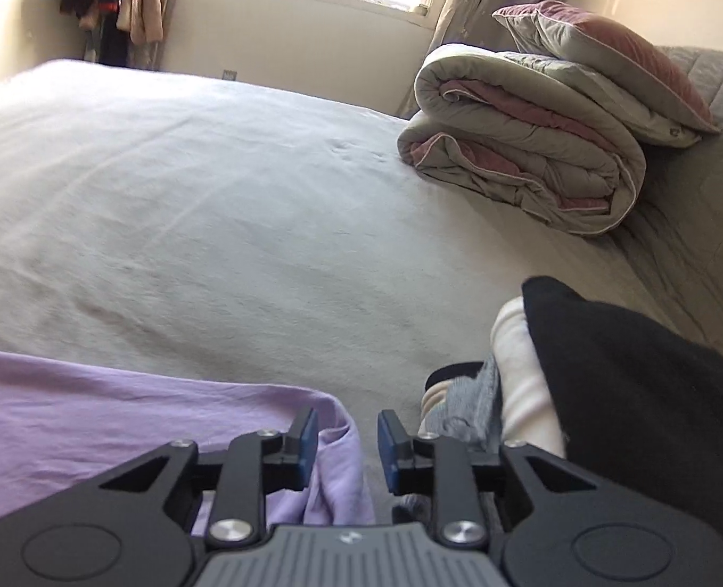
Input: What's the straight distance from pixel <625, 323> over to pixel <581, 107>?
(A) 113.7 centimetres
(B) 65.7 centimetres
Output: B
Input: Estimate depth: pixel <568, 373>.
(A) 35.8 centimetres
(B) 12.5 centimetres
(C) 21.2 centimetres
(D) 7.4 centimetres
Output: B
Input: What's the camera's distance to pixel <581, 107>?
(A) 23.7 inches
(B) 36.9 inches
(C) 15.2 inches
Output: A
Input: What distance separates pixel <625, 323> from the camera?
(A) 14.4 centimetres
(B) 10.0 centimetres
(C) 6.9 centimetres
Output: A
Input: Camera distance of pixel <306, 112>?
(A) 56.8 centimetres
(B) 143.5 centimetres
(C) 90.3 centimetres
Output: C
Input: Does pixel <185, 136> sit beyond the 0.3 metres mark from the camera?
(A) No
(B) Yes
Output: B
